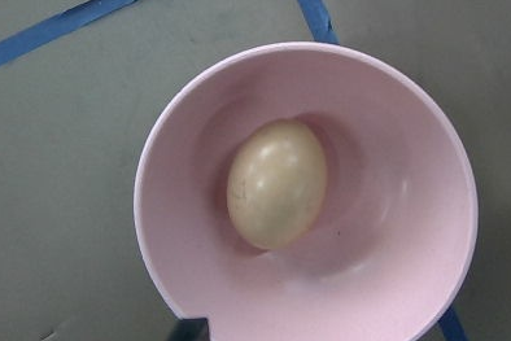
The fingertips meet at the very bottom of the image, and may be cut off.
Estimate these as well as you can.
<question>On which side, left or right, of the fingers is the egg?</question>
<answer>left</answer>
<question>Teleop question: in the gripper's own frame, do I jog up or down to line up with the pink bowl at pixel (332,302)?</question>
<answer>down</answer>
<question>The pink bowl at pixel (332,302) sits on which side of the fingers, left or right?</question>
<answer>left</answer>
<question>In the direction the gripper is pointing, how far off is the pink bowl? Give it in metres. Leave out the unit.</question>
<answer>0.105</answer>
